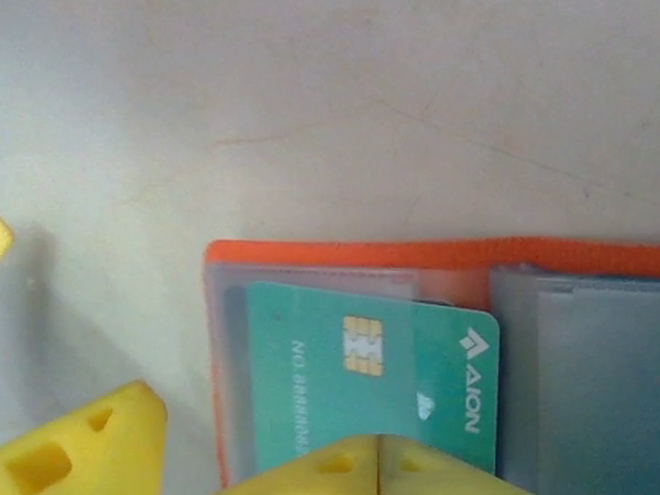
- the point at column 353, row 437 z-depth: 3.5 inches.
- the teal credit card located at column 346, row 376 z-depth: 4.5 inches.
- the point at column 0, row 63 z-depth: 8.5 inches.
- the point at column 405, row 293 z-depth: 4.2 inches.
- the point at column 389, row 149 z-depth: 4.5 inches.
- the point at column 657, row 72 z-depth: 3.2 inches.
